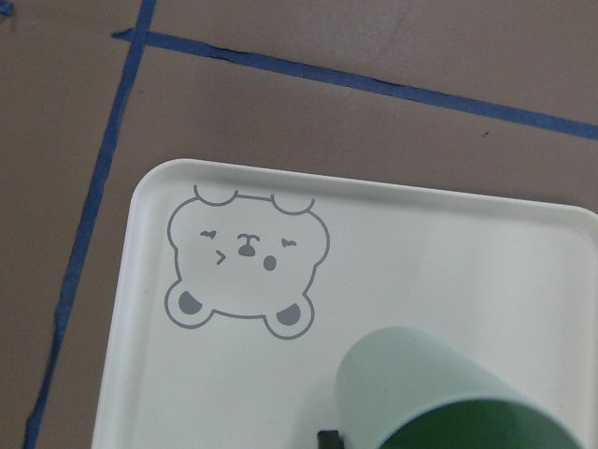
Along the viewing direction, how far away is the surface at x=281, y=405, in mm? 266mm, roughly.
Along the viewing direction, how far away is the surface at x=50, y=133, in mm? 281mm, roughly.
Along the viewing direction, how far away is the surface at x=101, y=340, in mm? 268mm, roughly.
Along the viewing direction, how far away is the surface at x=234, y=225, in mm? 276mm, roughly.
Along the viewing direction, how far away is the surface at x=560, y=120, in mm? 292mm, roughly.
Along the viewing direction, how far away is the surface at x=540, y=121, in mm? 291mm, roughly.
